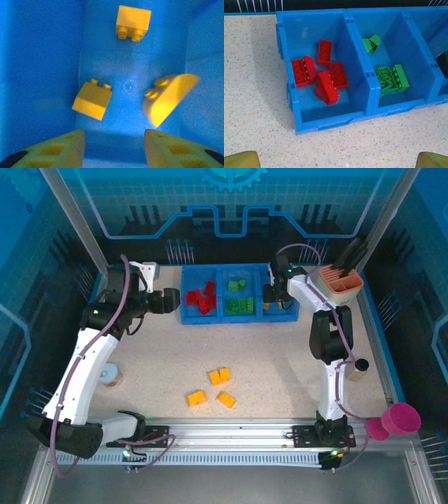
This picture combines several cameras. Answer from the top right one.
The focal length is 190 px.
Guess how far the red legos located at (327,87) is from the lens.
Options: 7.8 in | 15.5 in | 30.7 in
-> 15.5 in
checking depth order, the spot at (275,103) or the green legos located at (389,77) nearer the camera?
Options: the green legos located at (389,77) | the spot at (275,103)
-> the spot at (275,103)
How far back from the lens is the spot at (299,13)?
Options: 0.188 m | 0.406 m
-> 0.406 m
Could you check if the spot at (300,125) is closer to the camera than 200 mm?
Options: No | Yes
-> No
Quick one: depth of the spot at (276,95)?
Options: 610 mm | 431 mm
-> 431 mm
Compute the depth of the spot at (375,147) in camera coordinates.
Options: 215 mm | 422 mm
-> 422 mm
